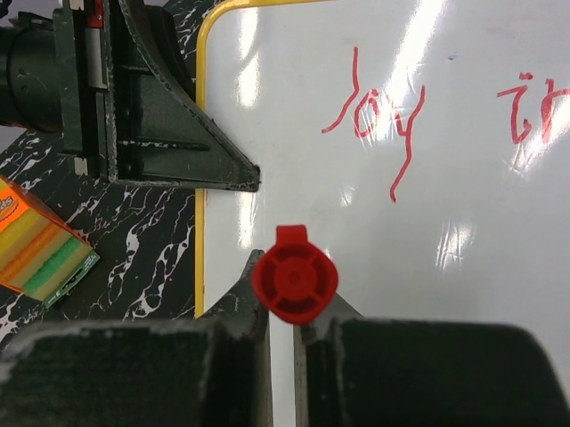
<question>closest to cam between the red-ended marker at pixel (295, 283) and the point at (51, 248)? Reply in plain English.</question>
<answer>The red-ended marker at pixel (295, 283), it seems.</answer>
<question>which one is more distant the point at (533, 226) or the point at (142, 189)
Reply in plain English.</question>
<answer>Farther: the point at (142, 189)</answer>
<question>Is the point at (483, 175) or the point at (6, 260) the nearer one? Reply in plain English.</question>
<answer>Should be the point at (483, 175).</answer>
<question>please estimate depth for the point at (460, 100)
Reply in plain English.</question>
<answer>That's 17.1 centimetres.</answer>
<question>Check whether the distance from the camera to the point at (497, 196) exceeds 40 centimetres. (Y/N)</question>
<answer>N</answer>
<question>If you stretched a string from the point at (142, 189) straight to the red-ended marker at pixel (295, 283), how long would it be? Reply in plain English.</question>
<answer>That's roughly 39.5 centimetres.</answer>
